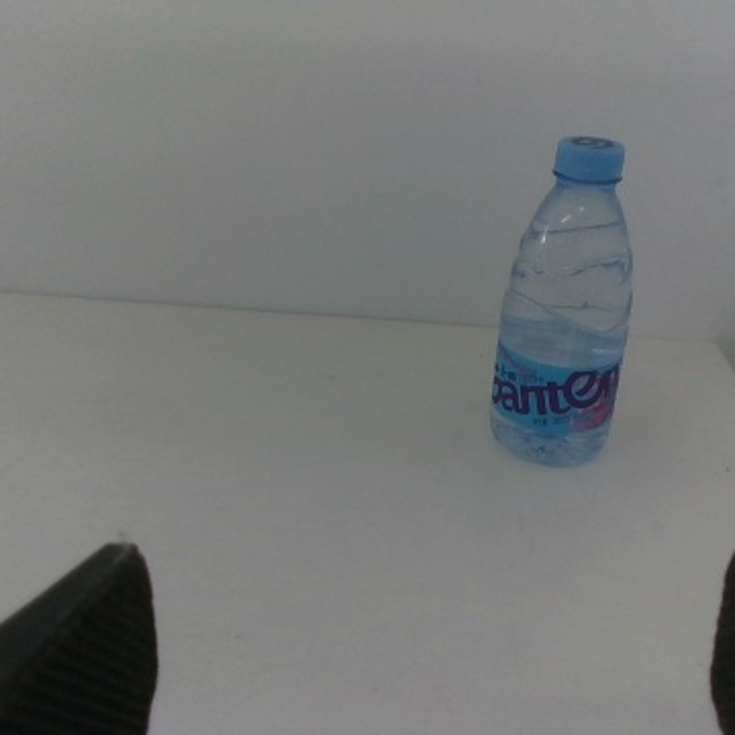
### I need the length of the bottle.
about 6.5 in

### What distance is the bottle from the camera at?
about 17.6 in

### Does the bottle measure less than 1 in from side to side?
no

